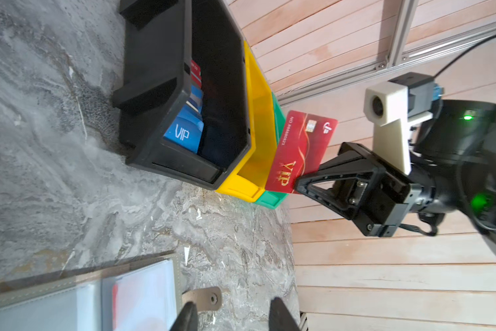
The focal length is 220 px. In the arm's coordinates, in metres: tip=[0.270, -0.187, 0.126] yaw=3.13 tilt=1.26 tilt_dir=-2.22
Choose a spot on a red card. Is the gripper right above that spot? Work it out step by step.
Red card: at (300, 147)
Going straight down, the gripper lands at: (78, 307)
Gap right in the picture ≈ 0.116 m
Gap up in the picture ≈ 0.133 m
Picture right, in the arm's axes = (cos(yaw), sin(yaw)) = (cos(3.13), sin(3.13)) = (-1.000, 0.012)
Picture up, in the arm's axes = (-sin(yaw), cos(yaw)) = (-0.012, -1.000)
Move = gap right × picture right + gap up × picture up = 0.116 × (-1.000, 0.012) + 0.133 × (-0.012, -1.000) = (-0.118, -0.132) m
New position = tip + move = (0.270, -0.187) + (-0.118, -0.132) = (0.152, -0.319) m
Length of the move = √((-0.118)² + (-0.132)²) = 0.177 m
Lined up (within 0.02 m)? 0.177 ≥ 0.02, so no
